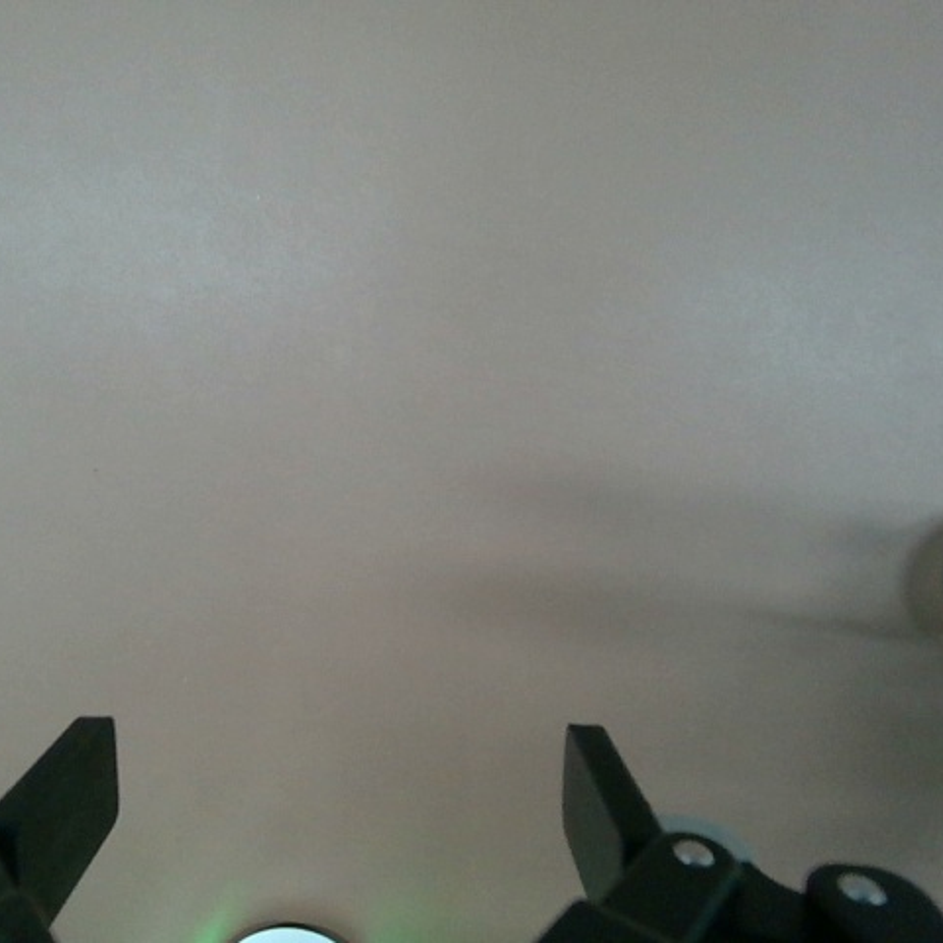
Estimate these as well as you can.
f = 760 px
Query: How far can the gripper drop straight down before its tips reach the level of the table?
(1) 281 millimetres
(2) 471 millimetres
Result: 2
